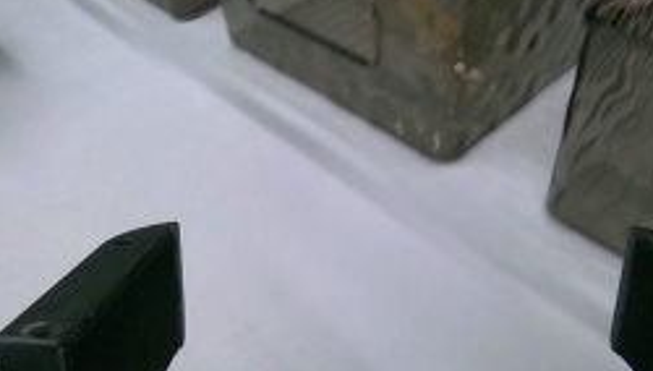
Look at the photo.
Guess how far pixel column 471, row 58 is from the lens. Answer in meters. Approximately 0.194 meters.
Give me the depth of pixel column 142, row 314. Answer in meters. Its depth is about 0.083 meters.
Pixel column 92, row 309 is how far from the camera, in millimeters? I'd say 70 millimeters.
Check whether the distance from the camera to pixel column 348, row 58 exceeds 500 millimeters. No
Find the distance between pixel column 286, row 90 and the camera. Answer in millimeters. Maybe 271 millimeters.
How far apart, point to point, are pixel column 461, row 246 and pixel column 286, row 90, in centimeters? roughly 12.0 centimeters
